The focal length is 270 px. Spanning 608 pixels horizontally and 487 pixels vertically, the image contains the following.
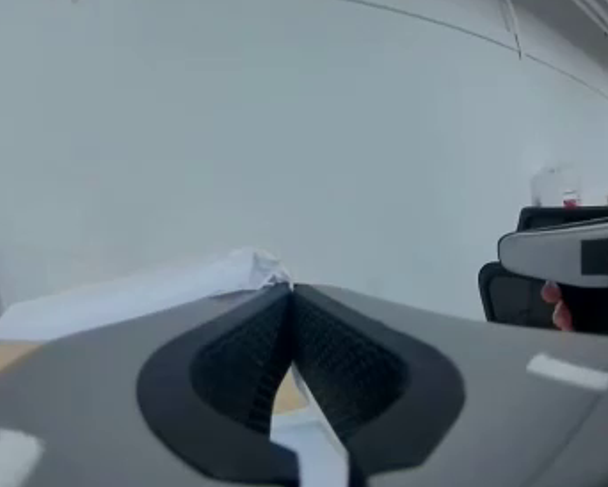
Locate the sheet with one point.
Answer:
(128, 299)

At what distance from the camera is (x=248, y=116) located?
0.868 meters

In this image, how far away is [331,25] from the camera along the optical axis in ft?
2.923

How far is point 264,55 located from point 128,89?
530 millimetres

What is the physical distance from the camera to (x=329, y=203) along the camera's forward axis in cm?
100.9

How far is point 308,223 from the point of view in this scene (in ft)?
3.276

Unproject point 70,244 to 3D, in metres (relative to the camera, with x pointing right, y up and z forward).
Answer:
(-0.801, -0.058, 0.772)

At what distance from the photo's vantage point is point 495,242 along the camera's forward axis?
1314mm

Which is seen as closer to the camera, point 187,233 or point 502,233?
point 187,233

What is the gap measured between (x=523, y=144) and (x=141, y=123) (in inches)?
80.41

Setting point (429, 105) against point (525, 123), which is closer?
point (429, 105)

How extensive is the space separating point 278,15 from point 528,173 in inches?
67.38

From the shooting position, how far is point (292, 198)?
0.966m

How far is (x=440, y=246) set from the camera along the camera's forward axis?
1193 mm

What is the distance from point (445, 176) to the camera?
1.156 meters

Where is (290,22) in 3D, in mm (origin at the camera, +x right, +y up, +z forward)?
(-49, 891, 840)

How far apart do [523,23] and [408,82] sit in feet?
5.136

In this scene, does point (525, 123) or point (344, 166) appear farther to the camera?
point (525, 123)
